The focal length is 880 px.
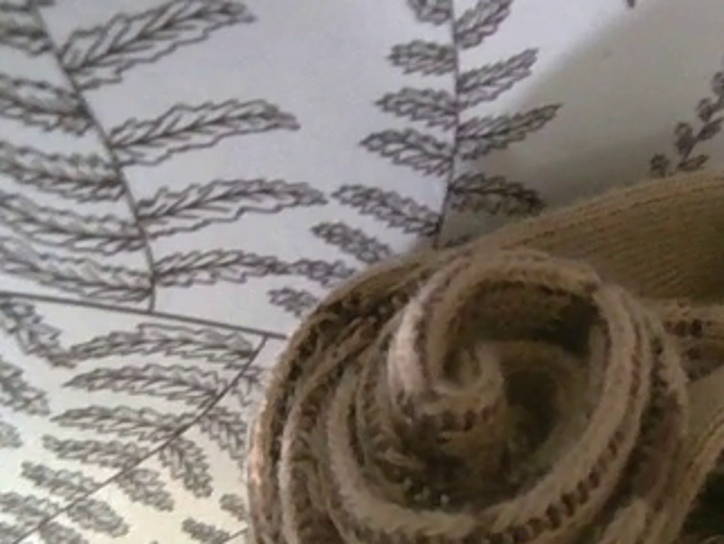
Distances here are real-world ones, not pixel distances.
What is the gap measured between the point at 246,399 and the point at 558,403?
0.111ft

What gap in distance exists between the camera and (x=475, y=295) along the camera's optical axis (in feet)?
0.235

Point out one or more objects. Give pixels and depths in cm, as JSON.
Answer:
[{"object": "tan-and-brown argyle sock", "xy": [560, 443], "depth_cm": 6.8}]

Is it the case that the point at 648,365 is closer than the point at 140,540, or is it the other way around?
the point at 648,365

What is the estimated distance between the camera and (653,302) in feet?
0.270

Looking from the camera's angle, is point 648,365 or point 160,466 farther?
point 160,466

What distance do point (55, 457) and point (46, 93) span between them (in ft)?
0.125

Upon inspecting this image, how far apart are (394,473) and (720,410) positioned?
28mm

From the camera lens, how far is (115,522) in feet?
0.315

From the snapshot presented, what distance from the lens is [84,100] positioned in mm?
69

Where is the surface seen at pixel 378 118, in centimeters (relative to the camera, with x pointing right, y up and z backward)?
(0.2, 1.3, -7.6)

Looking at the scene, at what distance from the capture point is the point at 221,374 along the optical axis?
0.289ft

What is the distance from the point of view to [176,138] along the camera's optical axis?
2.86 inches

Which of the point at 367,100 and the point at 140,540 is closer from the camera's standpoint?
the point at 367,100

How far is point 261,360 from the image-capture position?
3.49 inches

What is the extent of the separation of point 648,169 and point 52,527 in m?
0.072

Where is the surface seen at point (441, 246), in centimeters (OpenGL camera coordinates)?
(0.8, 0.3, -8.7)

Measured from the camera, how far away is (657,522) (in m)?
0.064
